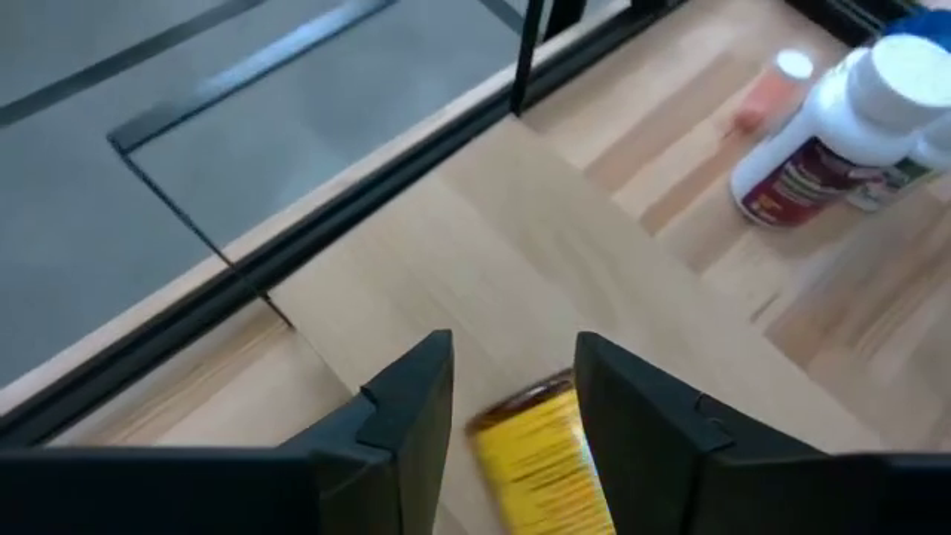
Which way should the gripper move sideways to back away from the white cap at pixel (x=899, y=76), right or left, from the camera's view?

left

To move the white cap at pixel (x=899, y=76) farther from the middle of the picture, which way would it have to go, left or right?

right

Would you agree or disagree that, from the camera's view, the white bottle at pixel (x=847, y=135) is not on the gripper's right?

disagree

